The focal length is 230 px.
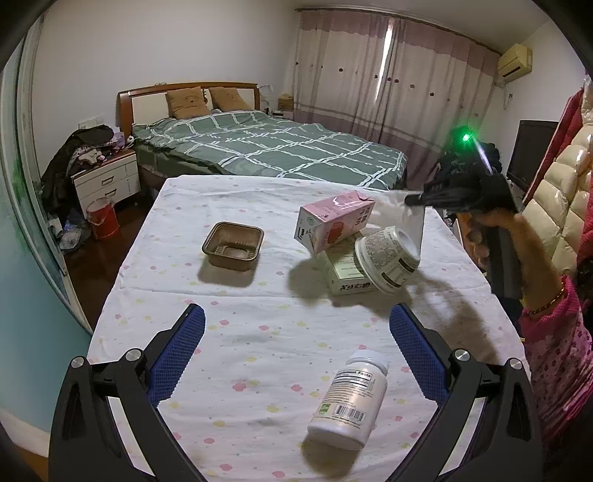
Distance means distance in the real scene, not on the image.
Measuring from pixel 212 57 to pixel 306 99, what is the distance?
1613 mm

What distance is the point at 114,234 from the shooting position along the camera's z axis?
4.418ft

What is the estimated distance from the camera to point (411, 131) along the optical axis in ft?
8.201

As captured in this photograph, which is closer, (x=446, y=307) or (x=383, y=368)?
(x=383, y=368)

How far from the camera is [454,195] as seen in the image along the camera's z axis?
0.225m

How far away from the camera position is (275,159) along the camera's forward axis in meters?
1.227

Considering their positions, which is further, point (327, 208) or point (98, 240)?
point (98, 240)

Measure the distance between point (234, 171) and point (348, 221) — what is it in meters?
0.937

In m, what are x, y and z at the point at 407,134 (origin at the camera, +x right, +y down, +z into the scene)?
(1.538, -1.494, 2.542)

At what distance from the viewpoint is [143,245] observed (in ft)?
0.964

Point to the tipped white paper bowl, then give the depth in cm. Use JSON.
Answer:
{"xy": [386, 256], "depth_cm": 25.7}

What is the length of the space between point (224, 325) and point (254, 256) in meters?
0.091

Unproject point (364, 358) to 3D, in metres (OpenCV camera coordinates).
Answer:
(0.061, 0.098, 0.173)

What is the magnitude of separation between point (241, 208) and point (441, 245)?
41.3 cm

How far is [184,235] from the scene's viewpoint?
0.324 metres

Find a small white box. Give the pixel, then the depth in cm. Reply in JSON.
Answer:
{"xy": [348, 276], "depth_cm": 26.5}

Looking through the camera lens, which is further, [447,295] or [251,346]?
[447,295]

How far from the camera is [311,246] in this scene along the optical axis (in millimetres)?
279

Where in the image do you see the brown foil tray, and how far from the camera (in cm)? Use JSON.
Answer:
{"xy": [234, 246], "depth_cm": 32.1}

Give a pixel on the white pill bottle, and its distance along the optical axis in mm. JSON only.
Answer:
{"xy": [350, 399], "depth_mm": 136}

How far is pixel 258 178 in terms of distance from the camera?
0.469 m
